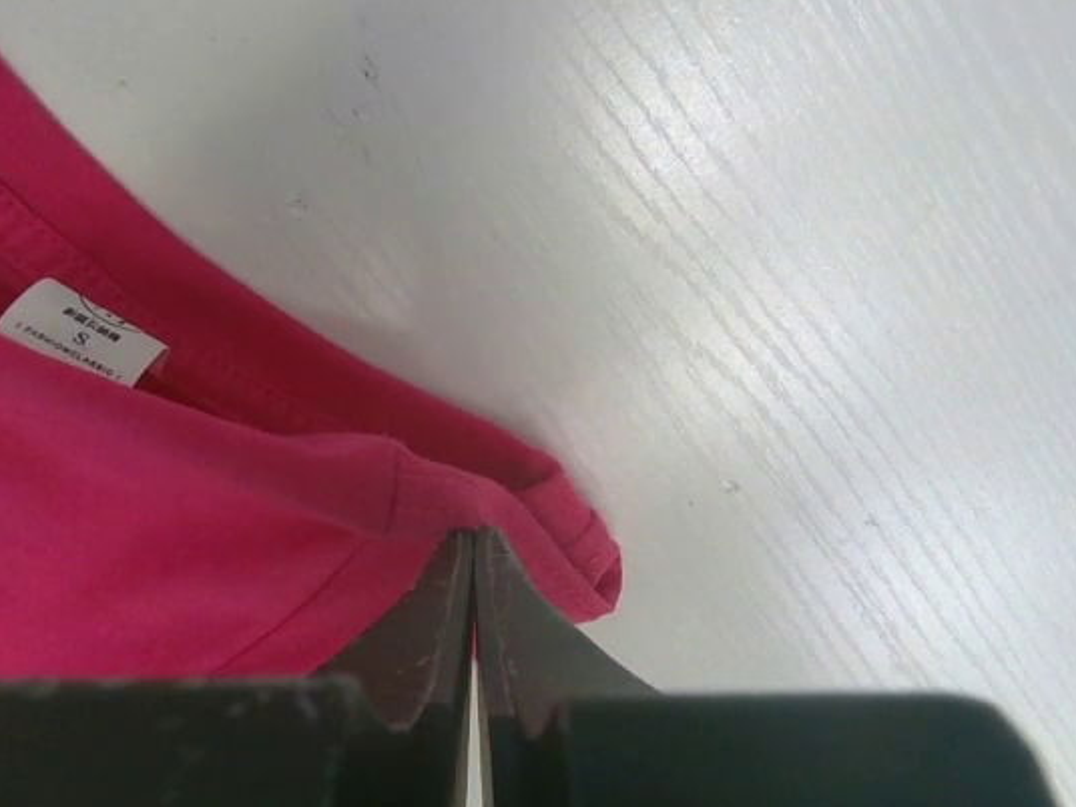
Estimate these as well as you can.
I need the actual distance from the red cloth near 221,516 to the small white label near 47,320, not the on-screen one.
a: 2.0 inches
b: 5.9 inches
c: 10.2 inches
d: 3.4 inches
a: 2.0 inches

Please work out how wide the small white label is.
0.5 inches

